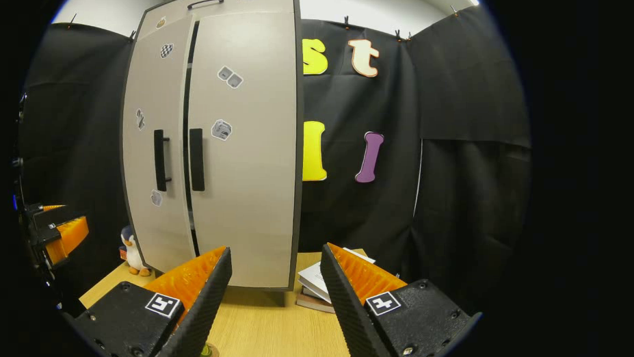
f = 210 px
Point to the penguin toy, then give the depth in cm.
(131,251), 47.2 centimeters
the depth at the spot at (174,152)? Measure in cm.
32.6 centimeters
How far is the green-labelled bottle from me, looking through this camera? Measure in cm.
No green-labelled bottle in view, so I can't say.
